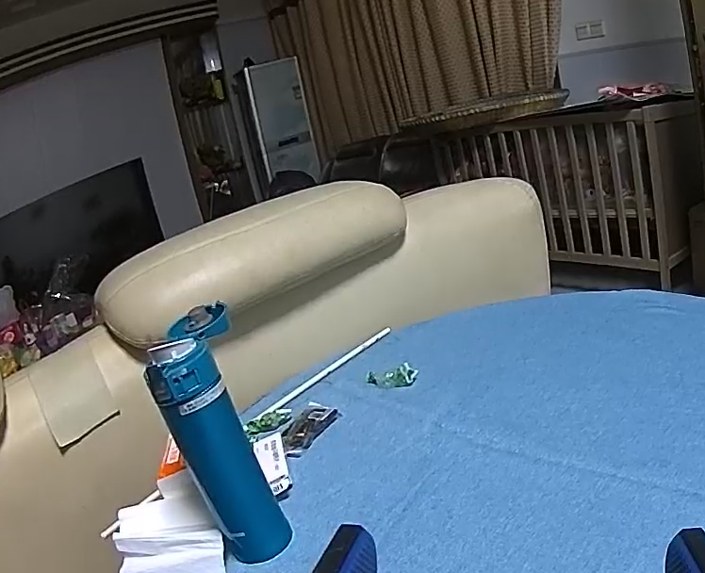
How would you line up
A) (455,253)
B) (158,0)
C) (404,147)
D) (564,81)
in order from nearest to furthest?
(455,253) → (564,81) → (404,147) → (158,0)

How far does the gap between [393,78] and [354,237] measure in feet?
10.483

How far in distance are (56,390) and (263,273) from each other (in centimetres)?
35.7

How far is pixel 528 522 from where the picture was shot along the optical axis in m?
0.449

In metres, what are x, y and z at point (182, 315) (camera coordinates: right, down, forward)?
(-0.247, 0.034, 0.812)

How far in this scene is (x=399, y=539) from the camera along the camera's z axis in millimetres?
483

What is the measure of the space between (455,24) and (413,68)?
1.540ft

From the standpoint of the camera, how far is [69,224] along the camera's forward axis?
393.1 centimetres

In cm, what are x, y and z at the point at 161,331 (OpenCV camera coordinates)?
(-27.7, 5.4, 80.2)

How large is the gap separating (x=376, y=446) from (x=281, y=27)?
4.762m

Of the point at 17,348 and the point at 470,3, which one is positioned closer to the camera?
the point at 17,348

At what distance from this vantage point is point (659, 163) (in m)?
1.964

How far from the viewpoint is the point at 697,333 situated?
2.175 feet

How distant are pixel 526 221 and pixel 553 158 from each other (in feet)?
4.380

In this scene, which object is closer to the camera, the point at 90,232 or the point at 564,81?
the point at 564,81

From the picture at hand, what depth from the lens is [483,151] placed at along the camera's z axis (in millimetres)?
2647

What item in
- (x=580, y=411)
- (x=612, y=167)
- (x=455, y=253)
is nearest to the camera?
(x=580, y=411)

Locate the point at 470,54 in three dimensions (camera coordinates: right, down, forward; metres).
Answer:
(0.633, -1.425, 3.283)

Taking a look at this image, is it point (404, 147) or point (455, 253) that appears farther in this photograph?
point (404, 147)

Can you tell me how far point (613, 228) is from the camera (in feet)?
7.248

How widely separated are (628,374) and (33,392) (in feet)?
2.659

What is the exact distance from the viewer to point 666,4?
7.377 feet

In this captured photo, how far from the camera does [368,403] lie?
74.9cm
